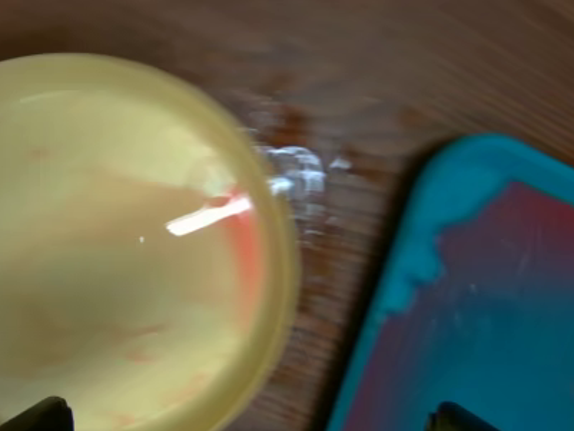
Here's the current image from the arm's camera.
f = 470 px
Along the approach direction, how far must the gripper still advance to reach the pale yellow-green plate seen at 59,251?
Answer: 0.119m
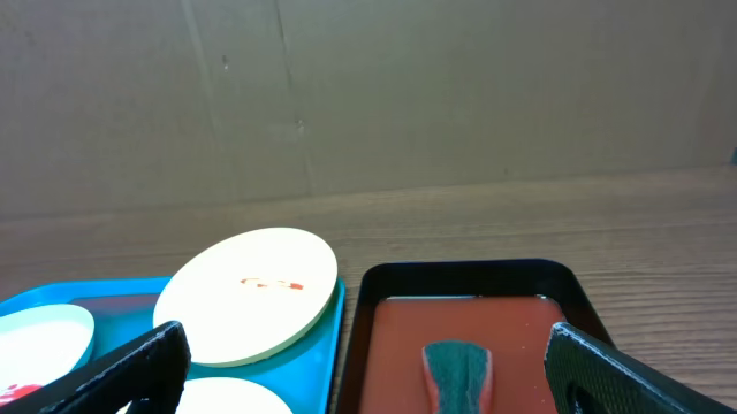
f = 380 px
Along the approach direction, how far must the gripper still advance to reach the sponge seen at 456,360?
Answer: 0.124m
